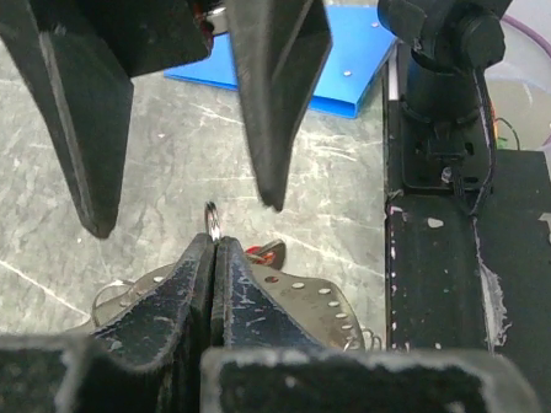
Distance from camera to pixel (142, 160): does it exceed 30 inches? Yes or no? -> No
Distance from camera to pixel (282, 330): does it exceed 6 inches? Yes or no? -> No
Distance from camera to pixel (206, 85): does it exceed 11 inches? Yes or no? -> Yes
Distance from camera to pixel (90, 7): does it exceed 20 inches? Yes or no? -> No
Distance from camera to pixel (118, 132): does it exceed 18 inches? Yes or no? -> No
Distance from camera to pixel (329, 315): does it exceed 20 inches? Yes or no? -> No
